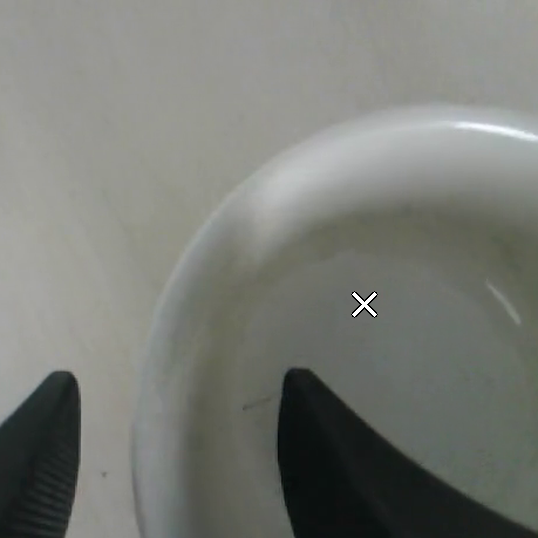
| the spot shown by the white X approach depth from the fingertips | 4.2 cm. |
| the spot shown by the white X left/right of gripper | Right. |
